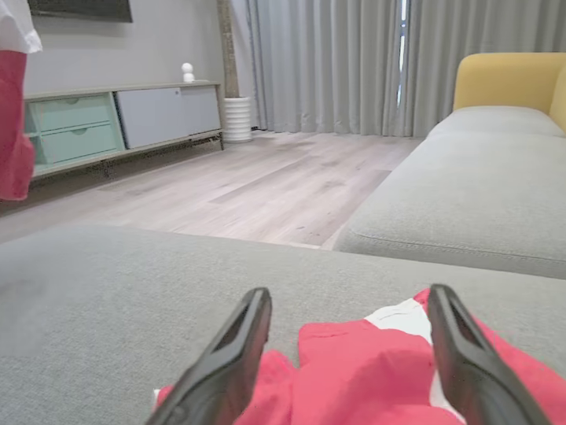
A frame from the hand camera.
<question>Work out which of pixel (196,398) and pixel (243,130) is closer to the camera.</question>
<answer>pixel (196,398)</answer>
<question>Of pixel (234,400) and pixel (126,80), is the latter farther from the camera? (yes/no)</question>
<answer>Yes.</answer>
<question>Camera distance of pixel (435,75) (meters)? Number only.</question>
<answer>3.37</answer>
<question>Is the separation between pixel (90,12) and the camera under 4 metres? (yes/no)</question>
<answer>Yes.</answer>
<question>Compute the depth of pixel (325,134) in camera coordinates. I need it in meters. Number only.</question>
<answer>3.85</answer>
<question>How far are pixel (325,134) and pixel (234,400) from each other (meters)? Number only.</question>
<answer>3.88</answer>
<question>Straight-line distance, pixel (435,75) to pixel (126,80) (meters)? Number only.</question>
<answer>2.42</answer>
